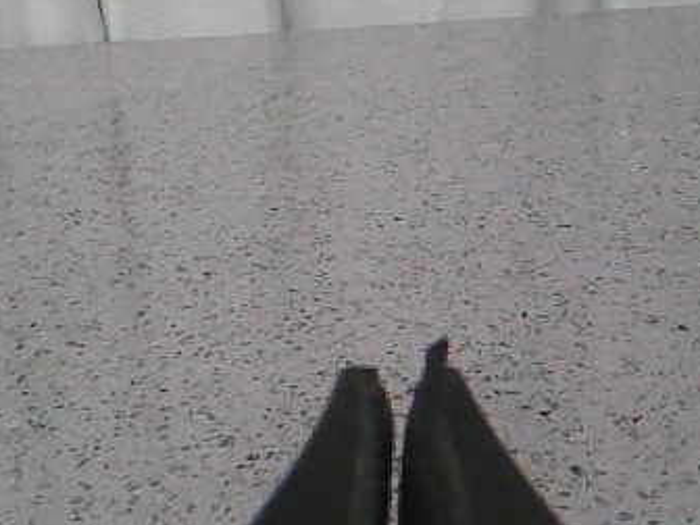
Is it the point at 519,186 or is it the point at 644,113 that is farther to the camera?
the point at 644,113

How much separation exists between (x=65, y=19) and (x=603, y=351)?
0.419 metres

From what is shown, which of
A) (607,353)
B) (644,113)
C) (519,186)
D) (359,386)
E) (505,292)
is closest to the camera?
(359,386)

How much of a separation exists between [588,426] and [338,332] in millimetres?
82

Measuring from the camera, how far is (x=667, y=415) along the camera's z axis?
0.872 ft

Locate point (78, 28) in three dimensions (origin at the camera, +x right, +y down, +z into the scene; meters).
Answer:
(-0.159, -0.137, 0.599)

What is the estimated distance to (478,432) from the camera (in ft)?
0.322

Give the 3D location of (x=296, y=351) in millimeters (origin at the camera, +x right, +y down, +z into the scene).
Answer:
(-15, 26, 305)

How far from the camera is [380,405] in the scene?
0.339 feet

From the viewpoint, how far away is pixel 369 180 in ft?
1.345

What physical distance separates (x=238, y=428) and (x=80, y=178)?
0.633 ft

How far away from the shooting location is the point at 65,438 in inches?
10.97

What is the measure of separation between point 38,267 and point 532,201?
178mm

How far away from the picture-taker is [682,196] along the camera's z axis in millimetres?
377

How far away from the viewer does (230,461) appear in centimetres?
26.5

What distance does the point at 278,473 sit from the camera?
0.260 meters

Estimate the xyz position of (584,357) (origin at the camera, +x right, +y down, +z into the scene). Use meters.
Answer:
(0.066, 0.027, 0.291)

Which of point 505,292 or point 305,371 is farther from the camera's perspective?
point 505,292

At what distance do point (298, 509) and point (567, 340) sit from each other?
0.224 metres

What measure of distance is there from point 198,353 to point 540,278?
0.110m

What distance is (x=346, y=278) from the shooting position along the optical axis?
0.341 meters

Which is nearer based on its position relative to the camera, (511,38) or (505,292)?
(505,292)

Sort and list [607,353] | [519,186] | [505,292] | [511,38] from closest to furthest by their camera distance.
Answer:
[607,353] → [505,292] → [519,186] → [511,38]
